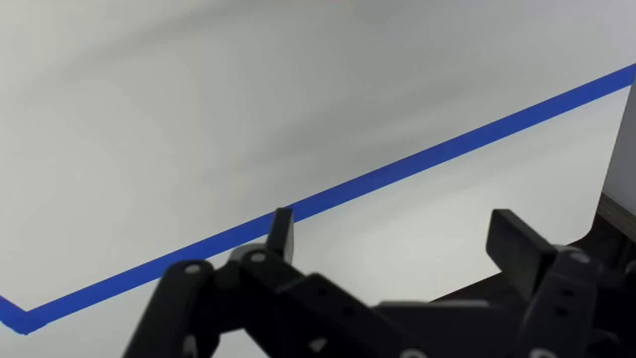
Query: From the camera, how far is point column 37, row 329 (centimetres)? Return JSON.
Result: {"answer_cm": 35.2}
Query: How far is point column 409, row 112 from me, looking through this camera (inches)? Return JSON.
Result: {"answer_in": 12.2}
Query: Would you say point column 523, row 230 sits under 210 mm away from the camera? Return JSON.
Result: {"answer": true}
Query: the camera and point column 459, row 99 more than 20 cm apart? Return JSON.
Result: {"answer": true}
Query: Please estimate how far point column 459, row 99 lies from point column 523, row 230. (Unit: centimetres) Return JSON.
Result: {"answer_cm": 20.4}
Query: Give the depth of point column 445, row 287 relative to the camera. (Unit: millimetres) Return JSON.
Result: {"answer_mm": 502}
